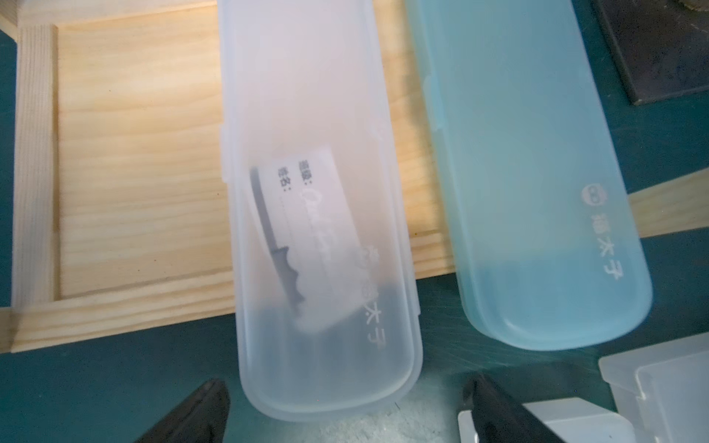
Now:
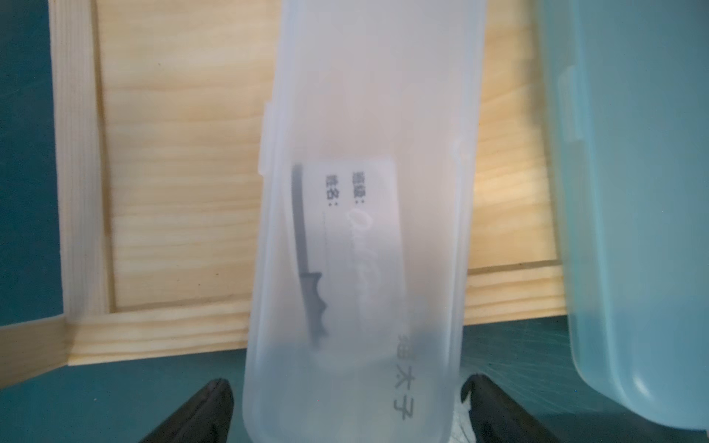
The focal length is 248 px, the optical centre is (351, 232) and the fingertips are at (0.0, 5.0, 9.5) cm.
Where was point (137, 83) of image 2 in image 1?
[89, 106]
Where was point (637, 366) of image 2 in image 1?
[503, 306]
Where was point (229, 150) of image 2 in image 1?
[170, 156]
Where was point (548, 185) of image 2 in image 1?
[432, 169]
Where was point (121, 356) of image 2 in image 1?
[63, 339]
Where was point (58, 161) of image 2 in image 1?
[16, 171]
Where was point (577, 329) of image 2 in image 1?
[462, 284]
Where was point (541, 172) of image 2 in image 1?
[427, 160]
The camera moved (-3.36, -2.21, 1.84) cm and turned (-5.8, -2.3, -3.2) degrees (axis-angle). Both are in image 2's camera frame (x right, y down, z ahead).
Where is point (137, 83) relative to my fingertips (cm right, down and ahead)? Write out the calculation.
In image 1: (89, 106)
Lens distortion: small
With the camera's turn undone = (89, 106) rotated by (5.8, 2.3, 3.2) degrees = (102, 64)
Disparity in x = 102 - 137 = -35 px
Pixels from centre = 102 - 351 = -249 px
Depth = (focal length · move right - pixels from centre · move ahead) / disparity = (248 · (-3.36) - (-249) · 1.84) / (-35) = (-833.28 - (-458.16)) / (-35) = -375.12 / (-35) = 10.7 cm
Right of the camera ≈ -9.3 cm
Down from the camera ≈ -6.1 cm
From the fingertips = (right, down, depth) - fingertips = (-9.3, -6.1, 10.7) - (0.0, 5.0, 9.5) = (-9.3, -11.1, 1.2) cm
Between the fingers? no
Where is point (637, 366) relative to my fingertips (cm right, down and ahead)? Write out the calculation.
In image 1: (503, 306)
Lens distortion: small
With the camera's turn undone = (503, 306) rotated by (5.8, 2.3, 3.2) degrees = (509, 289)
Disparity in x = 509 - 637 = -128 px
Pixels from centre = 509 - 351 = 158 px
Depth = (focal length · move right - pixels from centre · move ahead) / disparity = (248 · (-3.36) - 158 · 1.84) / (-128) = (-833.28 - 290.72) / (-128) = -1124 / (-128) = 8.8 cm
Right of the camera ≈ 10.3 cm
Down from the camera ≈ 4.4 cm
From the fingertips = (right, down, depth) - fingertips = (10.3, 4.4, 8.8) - (0.0, 5.0, 9.5) = (10.3, -0.6, -0.7) cm
Between the fingers? no
